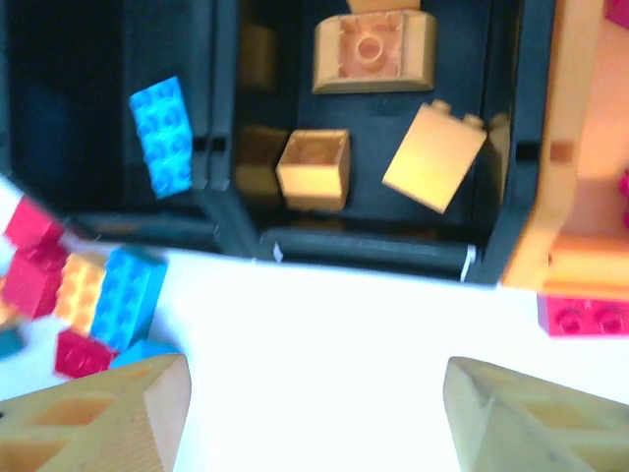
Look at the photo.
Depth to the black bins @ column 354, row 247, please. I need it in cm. Roughly 17.8 centimetres from the viewpoint.
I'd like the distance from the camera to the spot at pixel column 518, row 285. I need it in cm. I'd estimate 16.6 centimetres.
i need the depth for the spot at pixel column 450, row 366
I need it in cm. Close to 9.2 centimetres.
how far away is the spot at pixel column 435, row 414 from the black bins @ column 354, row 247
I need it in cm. That's roughly 11.7 centimetres.
